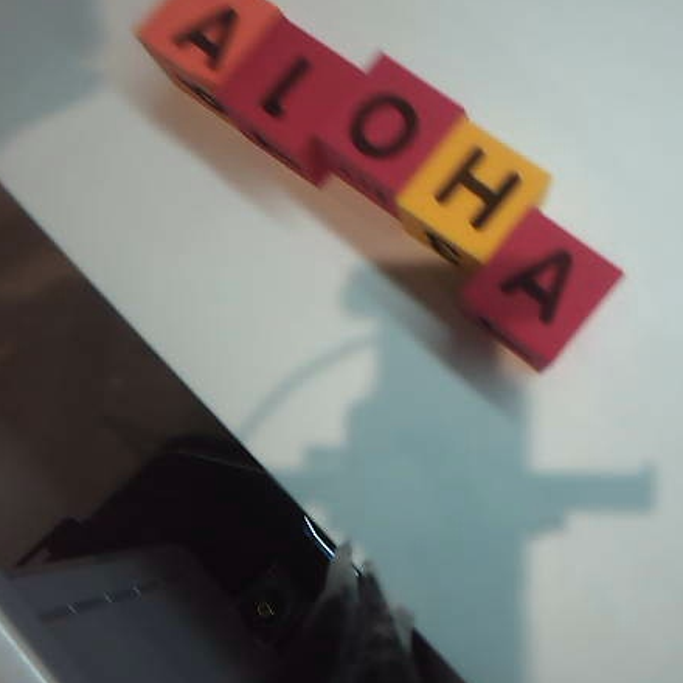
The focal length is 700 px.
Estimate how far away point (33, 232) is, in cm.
120.4
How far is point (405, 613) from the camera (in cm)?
32.6
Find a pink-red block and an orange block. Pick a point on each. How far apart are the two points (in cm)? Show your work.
Pink-red block: pixel (391, 121), depth ≈ 31.5 cm
Orange block: pixel (208, 22), depth ≈ 33.4 cm
Offset in the image plane ≈ 10.1 cm
Depth offset = 33.4 - 31.5 = 1.9 cm
Straight-line distance = √(offset in the image plane² + depth offset²) = √(10.1² + 1.9²) = 10.3 cm
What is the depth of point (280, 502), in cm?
103.6
